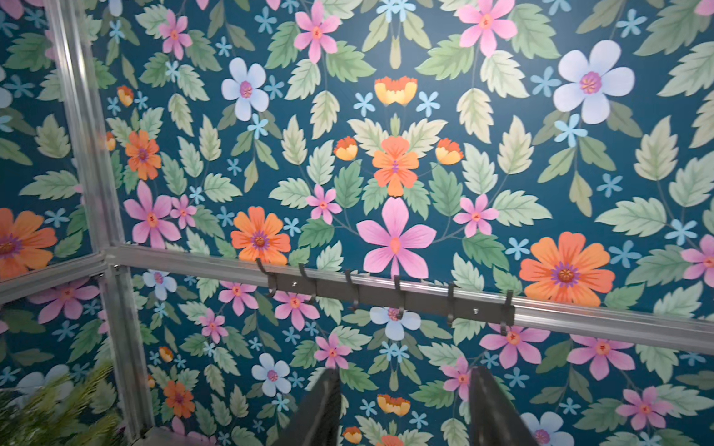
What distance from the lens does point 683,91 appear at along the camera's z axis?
294 millimetres

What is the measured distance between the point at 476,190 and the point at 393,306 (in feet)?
0.674

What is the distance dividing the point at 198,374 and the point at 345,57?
26.68 inches

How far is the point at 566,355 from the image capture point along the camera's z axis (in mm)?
423

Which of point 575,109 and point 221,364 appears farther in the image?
point 221,364

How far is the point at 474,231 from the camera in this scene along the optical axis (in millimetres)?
428

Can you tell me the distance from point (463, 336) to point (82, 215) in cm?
74.8

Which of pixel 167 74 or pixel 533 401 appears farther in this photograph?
pixel 167 74

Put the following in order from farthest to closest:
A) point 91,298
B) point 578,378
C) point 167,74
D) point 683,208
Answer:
point 91,298
point 167,74
point 578,378
point 683,208

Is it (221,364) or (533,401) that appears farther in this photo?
(221,364)

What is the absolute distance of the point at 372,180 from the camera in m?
0.469

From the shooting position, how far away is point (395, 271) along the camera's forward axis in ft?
1.619

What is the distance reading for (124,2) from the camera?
1.833 feet

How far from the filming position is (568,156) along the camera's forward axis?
0.356 metres

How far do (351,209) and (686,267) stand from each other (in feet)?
1.493

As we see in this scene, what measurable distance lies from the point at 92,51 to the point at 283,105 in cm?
39.9

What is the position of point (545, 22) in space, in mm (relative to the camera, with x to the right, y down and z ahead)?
(228, -226, 333)

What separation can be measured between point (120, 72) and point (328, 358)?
0.612 metres

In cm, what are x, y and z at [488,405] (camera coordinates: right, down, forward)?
(3.1, 4.0, 7.0)

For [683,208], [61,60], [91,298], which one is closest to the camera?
[683,208]

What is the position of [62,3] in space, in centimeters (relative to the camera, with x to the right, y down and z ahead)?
(-49.9, -35.2, 58.1)

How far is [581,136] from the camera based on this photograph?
34.6cm

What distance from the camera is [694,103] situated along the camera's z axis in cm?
29.2
